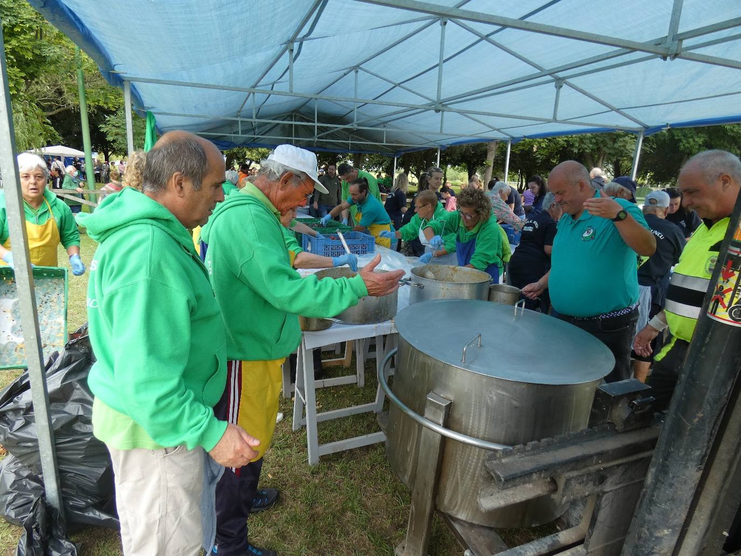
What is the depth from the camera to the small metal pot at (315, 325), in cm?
237.5
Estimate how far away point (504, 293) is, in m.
2.602
